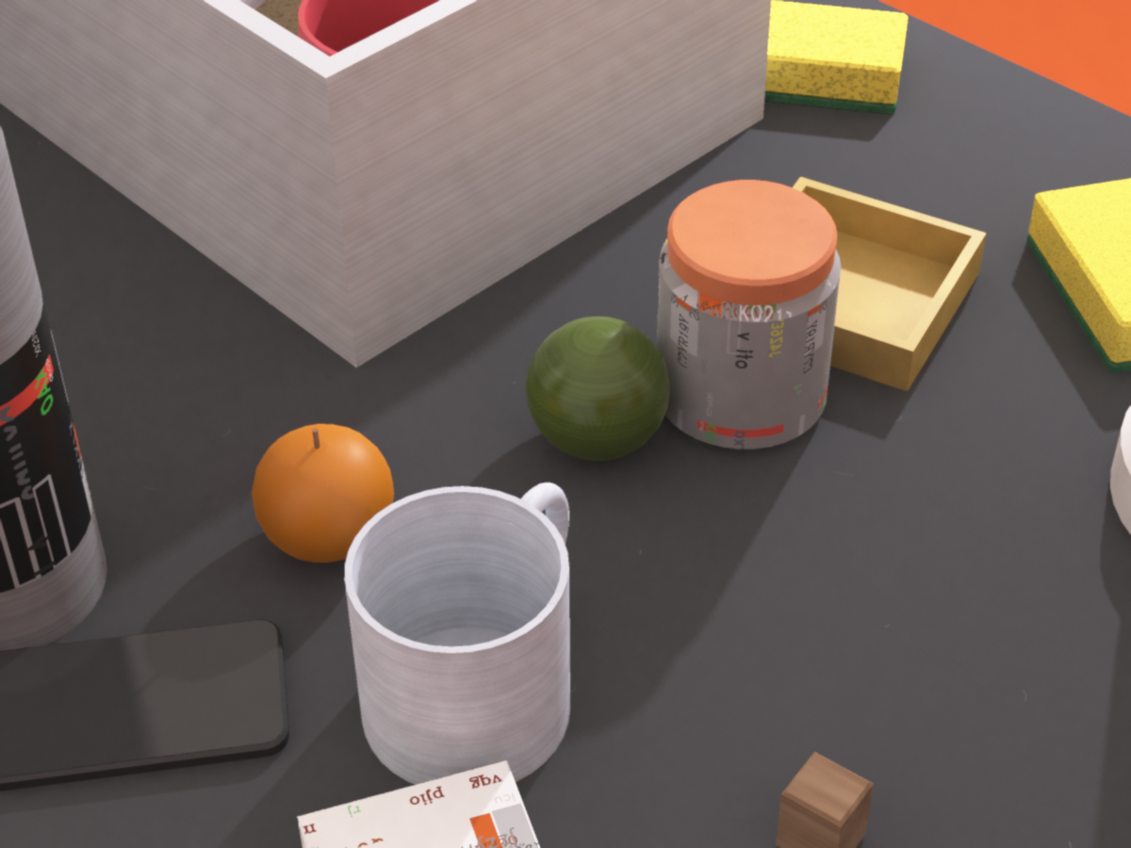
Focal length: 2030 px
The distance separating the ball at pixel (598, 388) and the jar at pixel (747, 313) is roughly 7.5 centimetres.
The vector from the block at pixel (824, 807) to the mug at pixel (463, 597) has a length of 18.4 centimetres.
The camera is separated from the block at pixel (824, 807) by 76.8 centimetres.
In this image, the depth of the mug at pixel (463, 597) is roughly 86.1 centimetres.
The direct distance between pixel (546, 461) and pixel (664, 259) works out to 11.1 centimetres.
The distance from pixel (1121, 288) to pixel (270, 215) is 41.6 centimetres.
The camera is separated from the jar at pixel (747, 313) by 89.6 centimetres.
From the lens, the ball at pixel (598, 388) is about 90.7 centimetres away.
